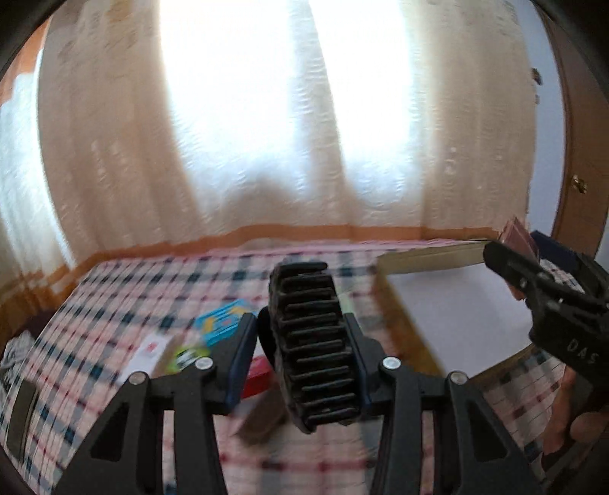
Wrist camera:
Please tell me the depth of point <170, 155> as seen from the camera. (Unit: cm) ~31.6 centimeters
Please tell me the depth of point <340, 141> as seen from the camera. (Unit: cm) ~32.7 centimeters
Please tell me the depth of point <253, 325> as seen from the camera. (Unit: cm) ~10.3 centimeters
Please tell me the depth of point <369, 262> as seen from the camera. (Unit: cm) ~36.6 centimeters
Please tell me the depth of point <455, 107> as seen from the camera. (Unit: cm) ~26.3 centimeters
